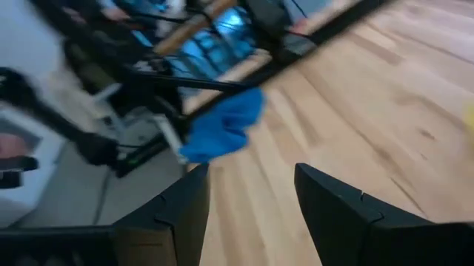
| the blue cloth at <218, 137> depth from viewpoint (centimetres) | 62 |
